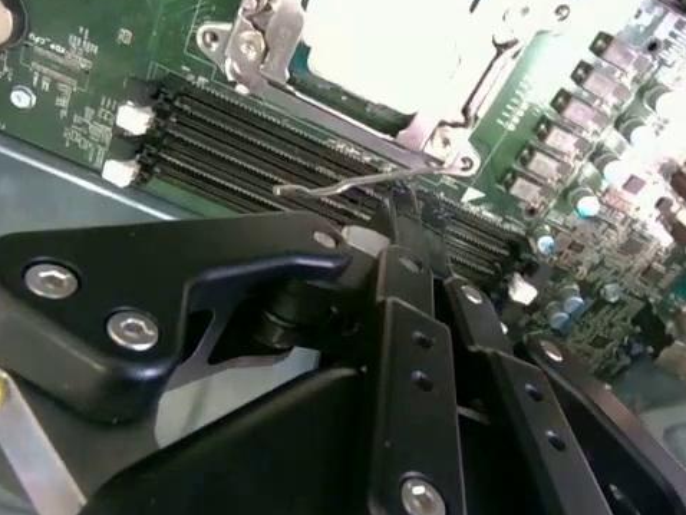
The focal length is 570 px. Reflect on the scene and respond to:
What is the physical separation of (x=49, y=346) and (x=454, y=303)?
0.076 metres

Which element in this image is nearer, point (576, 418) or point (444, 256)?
point (576, 418)

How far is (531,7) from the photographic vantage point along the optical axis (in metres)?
0.168

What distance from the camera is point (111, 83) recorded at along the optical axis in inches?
7.54

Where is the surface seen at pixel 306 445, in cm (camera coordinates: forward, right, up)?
(7.2, -0.5, -2.4)

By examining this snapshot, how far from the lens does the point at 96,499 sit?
0.185 feet

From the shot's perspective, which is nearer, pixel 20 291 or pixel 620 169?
pixel 20 291

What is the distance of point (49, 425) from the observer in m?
0.068

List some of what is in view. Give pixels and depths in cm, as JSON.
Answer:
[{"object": "cpu", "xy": [388, 23], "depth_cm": 16.9}, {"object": "locking lever", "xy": [370, 181], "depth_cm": 20.2}]

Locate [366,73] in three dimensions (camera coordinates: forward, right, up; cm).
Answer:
(17.7, 0.7, 5.7)

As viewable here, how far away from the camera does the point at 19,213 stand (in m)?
0.181

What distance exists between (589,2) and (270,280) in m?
0.137

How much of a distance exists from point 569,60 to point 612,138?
0.032 meters

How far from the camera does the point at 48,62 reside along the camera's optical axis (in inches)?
7.44

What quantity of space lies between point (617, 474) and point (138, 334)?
0.264ft

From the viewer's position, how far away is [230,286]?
0.094 meters

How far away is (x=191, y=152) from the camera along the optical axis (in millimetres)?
200

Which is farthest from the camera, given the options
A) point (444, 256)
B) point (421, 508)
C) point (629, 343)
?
point (629, 343)
